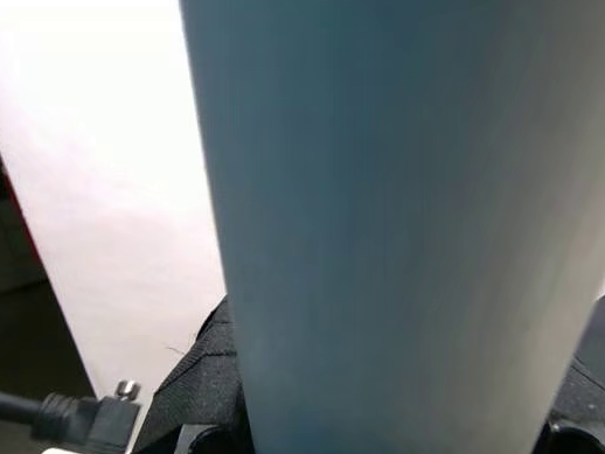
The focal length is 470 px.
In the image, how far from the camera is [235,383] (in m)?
0.066

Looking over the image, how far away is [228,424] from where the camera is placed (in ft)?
0.196

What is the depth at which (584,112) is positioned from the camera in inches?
1.57

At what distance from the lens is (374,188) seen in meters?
0.042

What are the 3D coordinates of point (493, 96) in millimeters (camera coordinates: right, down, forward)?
(16, -11, 38)

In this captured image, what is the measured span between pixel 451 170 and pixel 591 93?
0.013 metres

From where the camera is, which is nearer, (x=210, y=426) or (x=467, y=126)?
(x=467, y=126)

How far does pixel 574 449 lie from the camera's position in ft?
0.194

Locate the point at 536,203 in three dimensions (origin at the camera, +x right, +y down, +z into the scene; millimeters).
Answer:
(22, -2, 43)

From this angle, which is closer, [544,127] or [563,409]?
[544,127]

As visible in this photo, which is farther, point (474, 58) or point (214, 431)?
point (214, 431)

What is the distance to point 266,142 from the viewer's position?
45 mm

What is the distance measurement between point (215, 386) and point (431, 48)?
5.1 centimetres

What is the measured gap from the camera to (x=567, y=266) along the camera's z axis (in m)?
0.048

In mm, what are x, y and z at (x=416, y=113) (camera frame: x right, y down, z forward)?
(10, -9, 39)

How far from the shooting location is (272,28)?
4.0cm

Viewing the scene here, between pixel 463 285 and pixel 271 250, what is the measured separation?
0.065 ft

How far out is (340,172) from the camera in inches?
1.67

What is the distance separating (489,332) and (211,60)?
4.0cm
